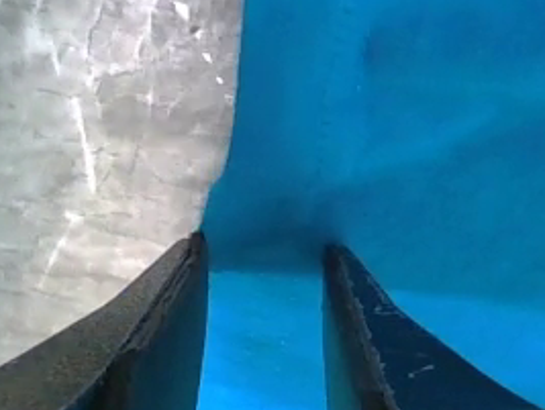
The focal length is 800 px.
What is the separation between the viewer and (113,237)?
16.0 centimetres

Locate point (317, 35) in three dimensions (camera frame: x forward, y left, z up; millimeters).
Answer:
(125, -7, 27)

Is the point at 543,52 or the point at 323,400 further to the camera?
the point at 323,400

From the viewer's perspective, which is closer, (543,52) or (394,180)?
(543,52)

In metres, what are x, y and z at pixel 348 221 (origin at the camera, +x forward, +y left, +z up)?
(0.148, -0.014, -0.003)

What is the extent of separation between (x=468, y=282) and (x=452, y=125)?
37 millimetres

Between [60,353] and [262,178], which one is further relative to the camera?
[262,178]

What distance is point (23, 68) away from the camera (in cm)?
13.9

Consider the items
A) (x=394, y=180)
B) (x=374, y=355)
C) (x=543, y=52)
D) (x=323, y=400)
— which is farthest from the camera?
(x=323, y=400)

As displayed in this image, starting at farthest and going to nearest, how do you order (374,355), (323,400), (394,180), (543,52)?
(323,400) → (394,180) → (543,52) → (374,355)

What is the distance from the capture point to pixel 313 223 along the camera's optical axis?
0.150 m

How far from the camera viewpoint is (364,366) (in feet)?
0.292

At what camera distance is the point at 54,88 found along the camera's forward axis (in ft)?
0.461

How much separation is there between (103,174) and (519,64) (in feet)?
0.254

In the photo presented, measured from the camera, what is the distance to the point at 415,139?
13.3cm

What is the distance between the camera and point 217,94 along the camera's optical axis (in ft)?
0.445

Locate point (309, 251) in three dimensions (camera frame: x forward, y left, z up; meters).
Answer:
(0.154, -0.007, -0.009)

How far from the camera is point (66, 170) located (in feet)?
0.497

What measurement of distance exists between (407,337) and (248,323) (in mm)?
75

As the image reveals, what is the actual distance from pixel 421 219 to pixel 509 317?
0.030 metres

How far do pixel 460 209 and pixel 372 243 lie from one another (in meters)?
0.018

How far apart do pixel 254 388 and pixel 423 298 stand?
0.047 meters

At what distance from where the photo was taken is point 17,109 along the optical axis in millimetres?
144
